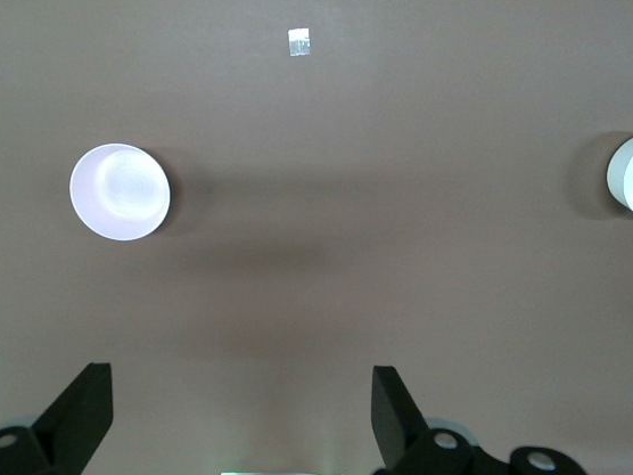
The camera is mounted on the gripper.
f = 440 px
(1) From this photo, how wide is the small round white plastic bowl @ [117, 187]?
Solution: 11.9 centimetres
(2) How far away does the small round white plastic bowl @ [117, 187] sit from the point where this was shot?
Solution: 56.7 centimetres
